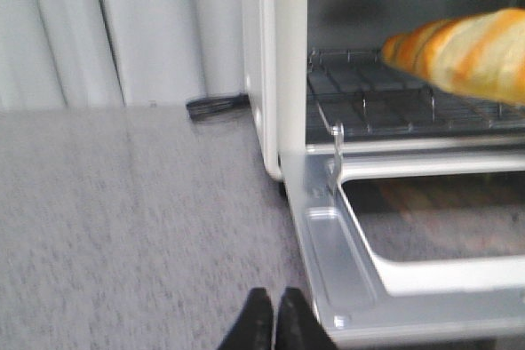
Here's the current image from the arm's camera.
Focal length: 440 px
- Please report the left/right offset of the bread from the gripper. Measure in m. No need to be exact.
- 0.13 metres to the right
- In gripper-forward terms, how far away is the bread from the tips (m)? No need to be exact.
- ~0.17 metres
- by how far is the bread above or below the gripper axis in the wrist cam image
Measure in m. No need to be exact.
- 0.06 metres up
